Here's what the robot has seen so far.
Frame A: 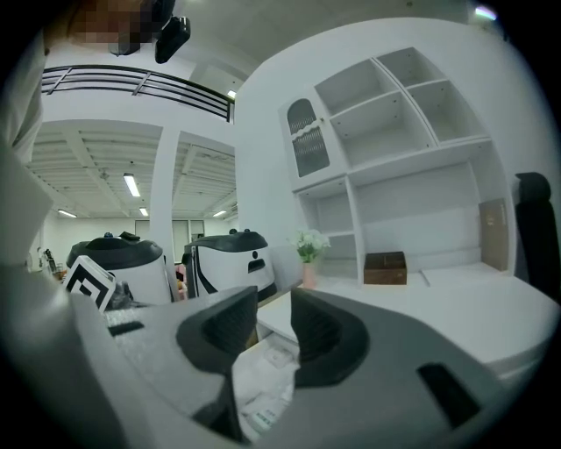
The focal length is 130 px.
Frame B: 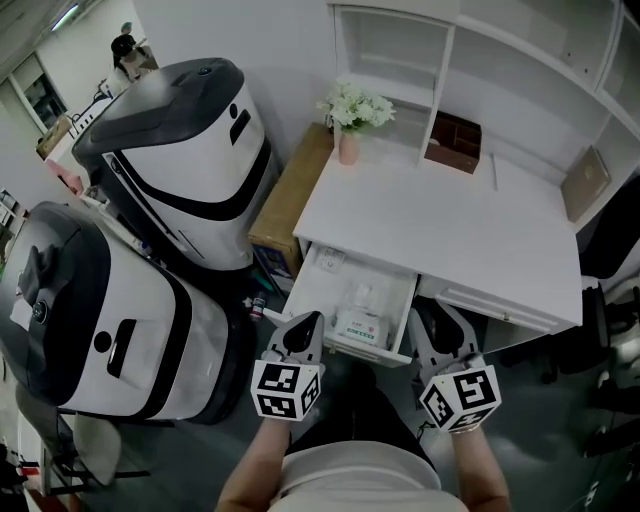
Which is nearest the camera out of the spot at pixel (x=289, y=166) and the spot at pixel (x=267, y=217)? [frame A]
the spot at pixel (x=289, y=166)
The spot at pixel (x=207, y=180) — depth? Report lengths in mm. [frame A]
about 2790 mm
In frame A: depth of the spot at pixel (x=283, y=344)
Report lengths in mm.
about 398 mm
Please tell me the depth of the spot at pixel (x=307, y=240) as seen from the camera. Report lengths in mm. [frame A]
about 540 mm
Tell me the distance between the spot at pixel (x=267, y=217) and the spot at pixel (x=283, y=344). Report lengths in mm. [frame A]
about 979 mm
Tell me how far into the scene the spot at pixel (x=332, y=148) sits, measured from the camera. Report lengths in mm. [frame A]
about 539 mm
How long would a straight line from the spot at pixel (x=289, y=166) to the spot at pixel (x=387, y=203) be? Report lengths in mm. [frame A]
about 574 mm
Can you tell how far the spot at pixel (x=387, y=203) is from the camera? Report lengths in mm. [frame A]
about 577 mm
